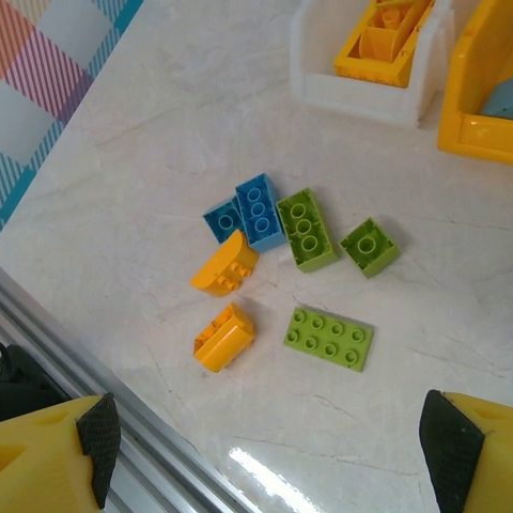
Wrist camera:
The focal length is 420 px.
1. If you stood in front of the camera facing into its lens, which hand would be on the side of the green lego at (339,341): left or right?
left
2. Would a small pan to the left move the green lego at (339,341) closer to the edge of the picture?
yes
